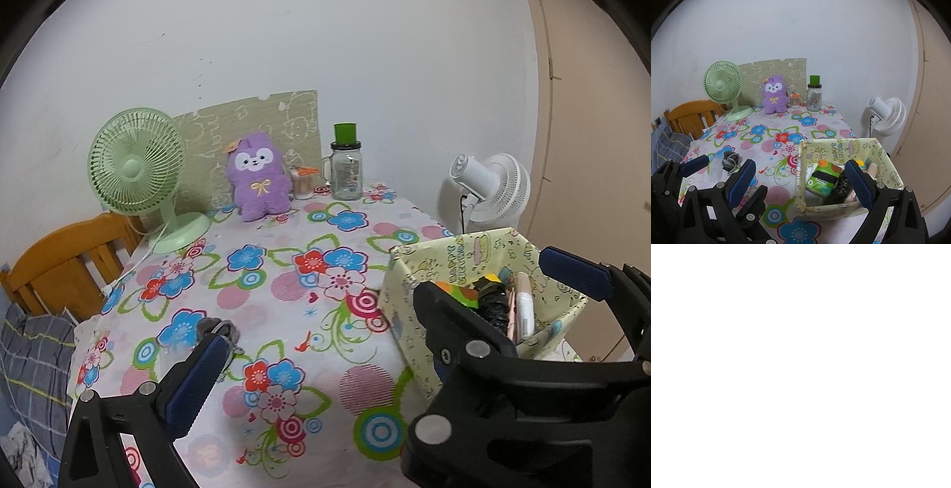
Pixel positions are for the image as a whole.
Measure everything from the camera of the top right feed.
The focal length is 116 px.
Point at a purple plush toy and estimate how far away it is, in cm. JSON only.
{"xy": [774, 94], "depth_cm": 57.3}
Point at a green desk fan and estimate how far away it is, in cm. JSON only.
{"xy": [723, 85], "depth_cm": 41.3}
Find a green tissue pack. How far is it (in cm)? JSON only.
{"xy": [824, 178], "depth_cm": 21.3}
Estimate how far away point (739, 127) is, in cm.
49.1
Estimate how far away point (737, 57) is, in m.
0.530
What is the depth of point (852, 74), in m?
0.641
